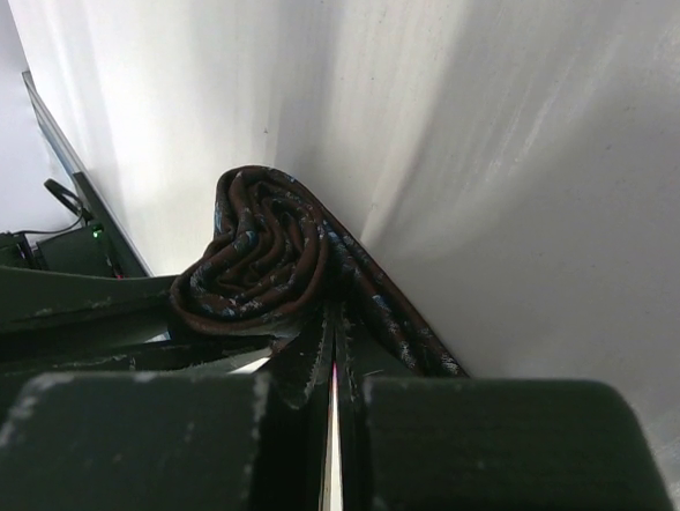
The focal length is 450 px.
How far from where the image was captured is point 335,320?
0.396ft

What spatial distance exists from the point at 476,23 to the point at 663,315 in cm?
6.7

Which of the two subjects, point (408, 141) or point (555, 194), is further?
point (408, 141)

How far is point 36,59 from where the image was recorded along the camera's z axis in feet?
1.500

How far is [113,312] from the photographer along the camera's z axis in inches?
4.14

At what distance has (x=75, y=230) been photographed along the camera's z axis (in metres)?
0.418

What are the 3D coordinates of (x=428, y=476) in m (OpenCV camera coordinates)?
(0.006, 0.014, 0.028)

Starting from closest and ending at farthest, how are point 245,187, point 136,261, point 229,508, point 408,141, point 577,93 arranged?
point 229,508
point 577,93
point 408,141
point 245,187
point 136,261

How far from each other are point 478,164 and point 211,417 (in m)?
0.087

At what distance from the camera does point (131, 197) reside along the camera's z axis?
351 millimetres

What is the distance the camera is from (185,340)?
4.94 inches

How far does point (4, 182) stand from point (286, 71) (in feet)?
2.250

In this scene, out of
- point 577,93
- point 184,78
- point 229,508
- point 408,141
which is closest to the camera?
point 229,508

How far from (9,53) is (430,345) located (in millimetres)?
660

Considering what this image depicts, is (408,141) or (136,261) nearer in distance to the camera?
(408,141)

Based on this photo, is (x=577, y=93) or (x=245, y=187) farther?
(x=245, y=187)

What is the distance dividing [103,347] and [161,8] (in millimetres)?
162

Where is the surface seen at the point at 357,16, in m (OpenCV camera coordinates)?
(0.004, -0.061, 0.112)

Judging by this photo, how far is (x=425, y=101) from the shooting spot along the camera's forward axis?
0.105m

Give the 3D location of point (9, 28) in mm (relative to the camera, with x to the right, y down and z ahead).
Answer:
(-397, -274, 519)

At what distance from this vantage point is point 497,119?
9.3 cm

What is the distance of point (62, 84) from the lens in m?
0.400
